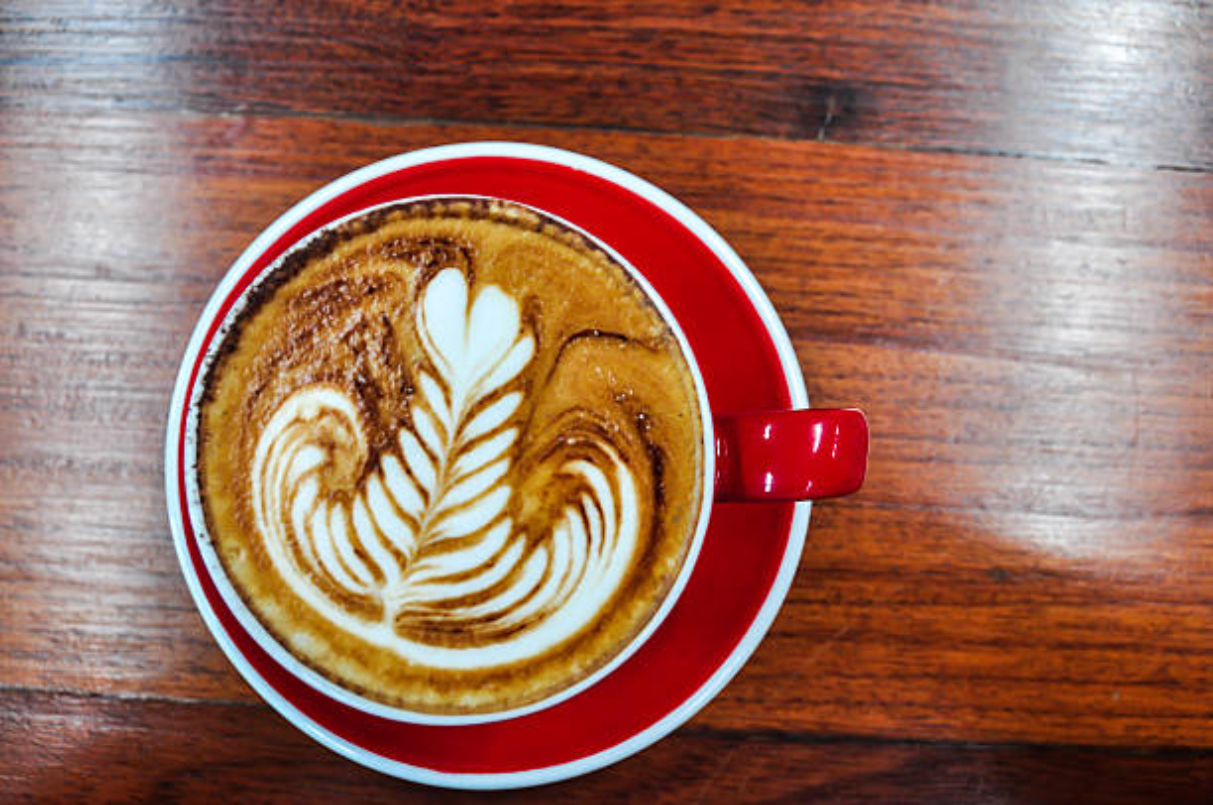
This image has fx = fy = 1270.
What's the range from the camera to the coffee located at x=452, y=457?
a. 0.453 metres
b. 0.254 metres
b

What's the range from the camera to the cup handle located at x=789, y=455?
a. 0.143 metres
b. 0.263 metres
b

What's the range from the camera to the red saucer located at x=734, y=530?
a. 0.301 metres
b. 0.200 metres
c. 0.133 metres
a

